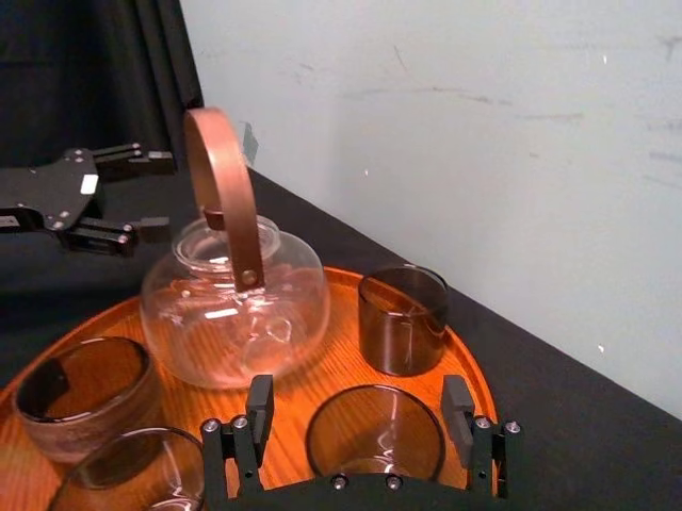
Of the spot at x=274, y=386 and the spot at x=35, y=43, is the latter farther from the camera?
Yes.
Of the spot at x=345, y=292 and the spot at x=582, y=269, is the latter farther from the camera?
No.
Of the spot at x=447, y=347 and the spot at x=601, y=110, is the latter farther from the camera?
No.
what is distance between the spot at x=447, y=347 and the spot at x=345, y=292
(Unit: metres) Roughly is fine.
Approximately 0.12 m.
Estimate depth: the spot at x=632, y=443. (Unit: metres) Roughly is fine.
Approximately 0.28 m.
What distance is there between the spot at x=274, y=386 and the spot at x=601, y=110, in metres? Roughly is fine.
Approximately 0.31 m.
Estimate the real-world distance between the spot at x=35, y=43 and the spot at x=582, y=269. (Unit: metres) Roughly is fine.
Approximately 1.04 m.
